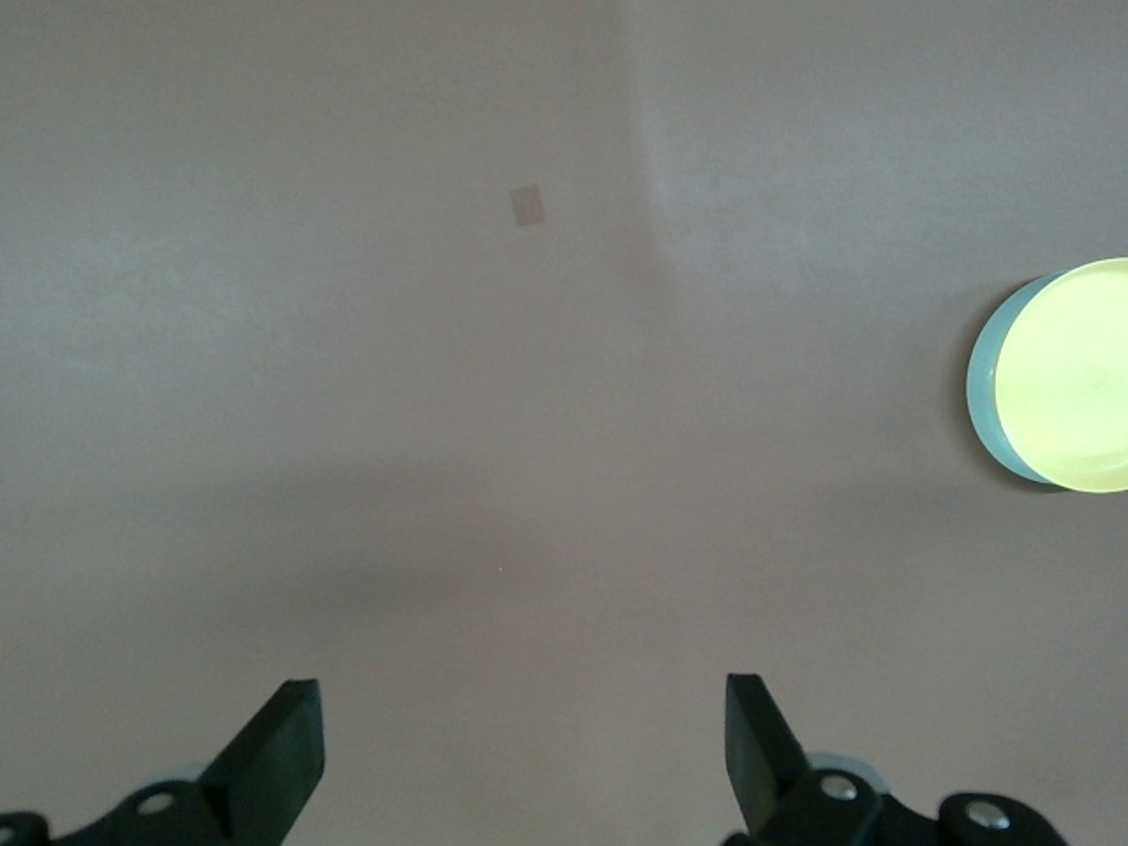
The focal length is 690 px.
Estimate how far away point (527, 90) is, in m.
0.537
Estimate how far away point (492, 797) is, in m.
0.630
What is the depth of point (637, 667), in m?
0.610
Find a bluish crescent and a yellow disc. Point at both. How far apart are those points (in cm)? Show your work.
Bluish crescent: at (984, 385), depth ≈ 55.3 cm
Yellow disc: at (1065, 374), depth ≈ 54.8 cm
Difference across the image ≈ 6.4 cm
Depth difference = 55.3 - 54.8 = 0.5 cm
Straight-line distance = sqrt(difference across the image^2 + depth difference^2) = sqrt(6.4^2 + 0.5^2) = 6.4 cm
